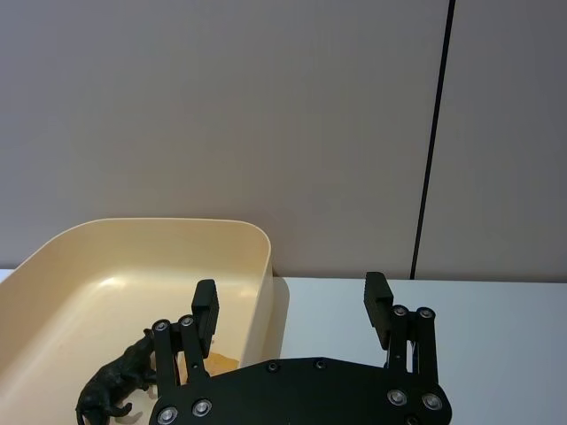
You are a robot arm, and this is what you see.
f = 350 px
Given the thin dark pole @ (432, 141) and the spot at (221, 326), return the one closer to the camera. The thin dark pole @ (432, 141).
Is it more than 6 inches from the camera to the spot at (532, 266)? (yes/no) Yes.
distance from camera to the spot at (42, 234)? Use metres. Approx. 0.433 metres.
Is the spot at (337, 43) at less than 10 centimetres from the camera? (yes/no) No.
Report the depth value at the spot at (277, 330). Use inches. Approx. 13.9 inches.
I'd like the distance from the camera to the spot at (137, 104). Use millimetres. Approx. 317 millimetres.
